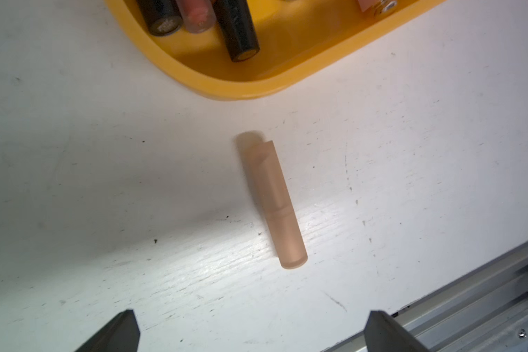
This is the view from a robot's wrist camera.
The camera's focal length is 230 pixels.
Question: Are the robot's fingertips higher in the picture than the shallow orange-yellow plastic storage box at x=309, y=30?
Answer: No.

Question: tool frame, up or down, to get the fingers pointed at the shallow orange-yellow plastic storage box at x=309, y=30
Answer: To aim directly at the shallow orange-yellow plastic storage box at x=309, y=30, the end effector must shift, in its own frame, up.

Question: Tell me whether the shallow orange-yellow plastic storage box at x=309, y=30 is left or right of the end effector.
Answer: Aligning the TCP with the shallow orange-yellow plastic storage box at x=309, y=30 requires a shift to the right.

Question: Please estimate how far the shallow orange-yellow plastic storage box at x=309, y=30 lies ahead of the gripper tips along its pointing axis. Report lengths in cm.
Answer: Counting only the direction the gripper points, the shallow orange-yellow plastic storage box at x=309, y=30 is ahead of the jaw tips by 12.8 cm.

